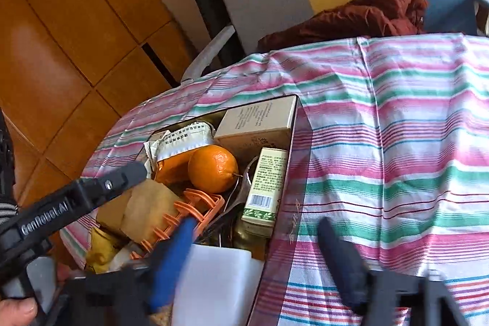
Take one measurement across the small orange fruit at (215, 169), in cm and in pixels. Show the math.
Physical span ≈ 5.2 cm
Edges: (189, 159), (235, 178)
Span in the image = sqrt((235 - 189)^2 + (178 - 159)^2) = 50 px
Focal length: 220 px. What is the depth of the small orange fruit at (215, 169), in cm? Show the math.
Distance = focal length * physical span / span in the image = 220 * 5.2 / 50 = 22.9 cm
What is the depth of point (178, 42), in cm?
121.7
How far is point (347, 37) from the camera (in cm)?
48.2
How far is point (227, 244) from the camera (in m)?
0.20
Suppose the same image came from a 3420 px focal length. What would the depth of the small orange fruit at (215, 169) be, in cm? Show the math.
Distance = focal length * physical span / span in the image = 3420 * 5.2 / 50 = 355.7 cm
